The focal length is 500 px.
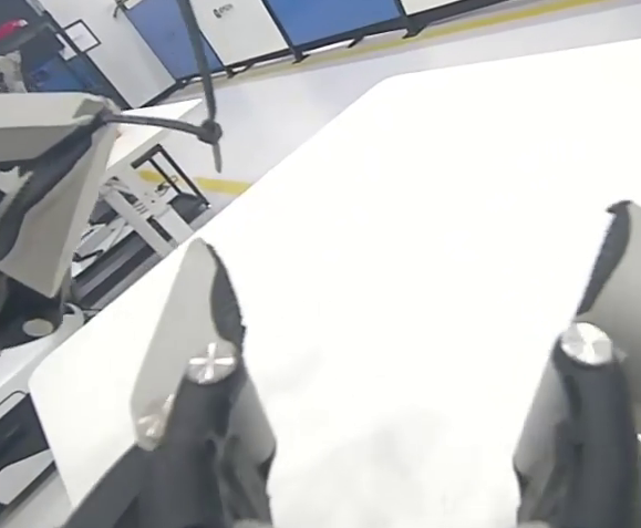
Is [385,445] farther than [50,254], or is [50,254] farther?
[385,445]

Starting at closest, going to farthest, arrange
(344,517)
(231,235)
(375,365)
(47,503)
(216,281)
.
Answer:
(216,281), (344,517), (375,365), (231,235), (47,503)

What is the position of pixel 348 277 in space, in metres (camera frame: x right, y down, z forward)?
(0.026, 0.009, 0.398)

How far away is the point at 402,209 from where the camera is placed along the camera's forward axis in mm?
420

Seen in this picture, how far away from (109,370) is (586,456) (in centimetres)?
48.7

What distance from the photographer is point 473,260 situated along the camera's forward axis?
1.081 feet

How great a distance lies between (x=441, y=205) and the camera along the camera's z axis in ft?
1.29

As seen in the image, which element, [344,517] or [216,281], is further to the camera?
[344,517]

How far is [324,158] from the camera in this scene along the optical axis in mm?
573

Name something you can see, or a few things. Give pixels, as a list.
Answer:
- zip tie (156, 124)

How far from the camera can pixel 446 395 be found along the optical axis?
10.57 inches

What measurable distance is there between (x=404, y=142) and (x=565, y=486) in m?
0.47

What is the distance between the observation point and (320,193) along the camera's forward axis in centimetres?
52.2

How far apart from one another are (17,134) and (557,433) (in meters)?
0.14

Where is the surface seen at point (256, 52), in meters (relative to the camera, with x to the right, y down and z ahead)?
(-0.440, -1.573, 3.734)

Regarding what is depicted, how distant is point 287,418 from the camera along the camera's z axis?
33.2 cm

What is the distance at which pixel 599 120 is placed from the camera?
35.1 cm

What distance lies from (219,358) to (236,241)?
462mm
